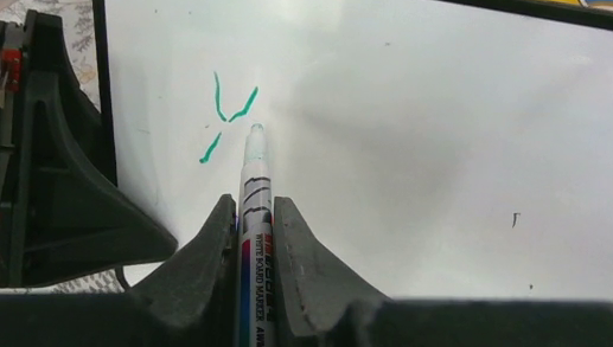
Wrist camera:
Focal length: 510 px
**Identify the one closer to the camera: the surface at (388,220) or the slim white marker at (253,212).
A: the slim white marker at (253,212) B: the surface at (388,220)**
A: the slim white marker at (253,212)

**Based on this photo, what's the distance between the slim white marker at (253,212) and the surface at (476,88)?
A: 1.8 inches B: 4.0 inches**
B: 4.0 inches

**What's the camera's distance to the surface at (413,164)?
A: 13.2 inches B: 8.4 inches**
B: 8.4 inches

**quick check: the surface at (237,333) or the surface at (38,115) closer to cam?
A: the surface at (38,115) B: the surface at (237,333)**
B: the surface at (237,333)

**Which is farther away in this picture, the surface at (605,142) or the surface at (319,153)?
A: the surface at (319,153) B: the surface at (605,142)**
A: the surface at (319,153)

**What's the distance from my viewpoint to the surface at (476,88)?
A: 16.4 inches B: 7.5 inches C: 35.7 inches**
B: 7.5 inches

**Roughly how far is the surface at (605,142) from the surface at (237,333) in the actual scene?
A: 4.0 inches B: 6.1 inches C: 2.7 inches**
B: 6.1 inches

